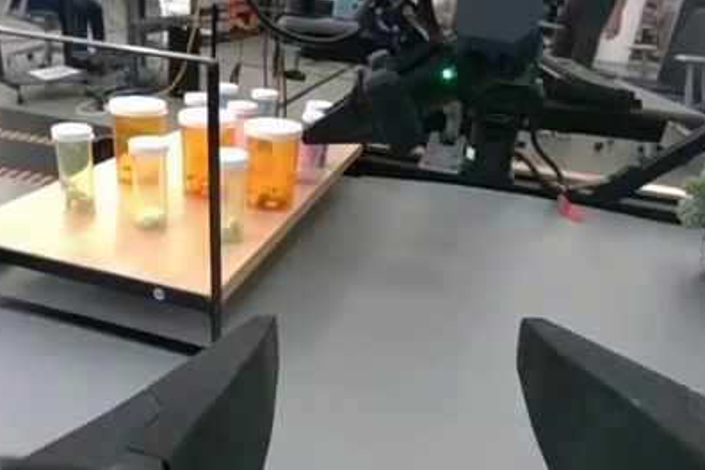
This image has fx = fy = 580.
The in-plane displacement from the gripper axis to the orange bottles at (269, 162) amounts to 7 centimeters left and 4 centimeters down.
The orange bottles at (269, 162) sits 36 centimeters from the gripper's fingertips.
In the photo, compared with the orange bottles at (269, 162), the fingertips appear lower.
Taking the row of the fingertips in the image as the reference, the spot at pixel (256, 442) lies below it.
